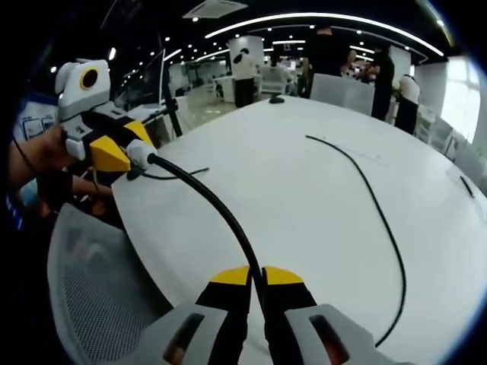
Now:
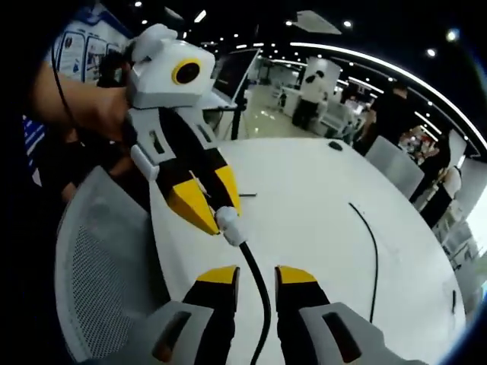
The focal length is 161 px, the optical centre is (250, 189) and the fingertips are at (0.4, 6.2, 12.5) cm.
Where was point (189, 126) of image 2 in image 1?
[104, 114]
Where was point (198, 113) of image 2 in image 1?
[110, 104]
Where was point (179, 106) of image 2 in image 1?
[95, 106]
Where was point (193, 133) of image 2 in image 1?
[107, 115]
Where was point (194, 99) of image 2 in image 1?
[104, 96]
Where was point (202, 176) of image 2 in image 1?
[113, 134]
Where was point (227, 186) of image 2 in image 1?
[135, 130]
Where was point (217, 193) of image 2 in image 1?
[126, 137]
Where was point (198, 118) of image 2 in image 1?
[111, 107]
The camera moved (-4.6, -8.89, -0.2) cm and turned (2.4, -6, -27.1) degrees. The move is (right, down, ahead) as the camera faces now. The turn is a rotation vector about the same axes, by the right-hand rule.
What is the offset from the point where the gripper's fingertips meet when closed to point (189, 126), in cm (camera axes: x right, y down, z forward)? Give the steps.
Same point in image 1: (104, 114)
Lens distortion: too large to triangulate
Depth by eye ≈ 13.4 cm
Right of the camera ≈ -5.6 cm
Down from the camera ≈ -5.8 cm
From the fingertips = (right, down, depth) - fingertips = (-5.6, -5.8, 13.4) - (0.4, 6.2, 12.5) = (-6.0, -12.0, 0.9) cm
Between the fingers? no
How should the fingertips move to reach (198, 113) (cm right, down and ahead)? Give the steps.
Same point in image 1: (110, 104)
Lens distortion: too large to triangulate
Depth by eye ≈ 14.9 cm
Right of the camera ≈ -5.5 cm
Down from the camera ≈ -7.9 cm
From the fingertips = (right, down, depth) - fingertips = (-5.5, -7.9, 14.9) - (0.4, 6.2, 12.5) = (-5.9, -14.1, 2.4) cm
Between the fingers? no
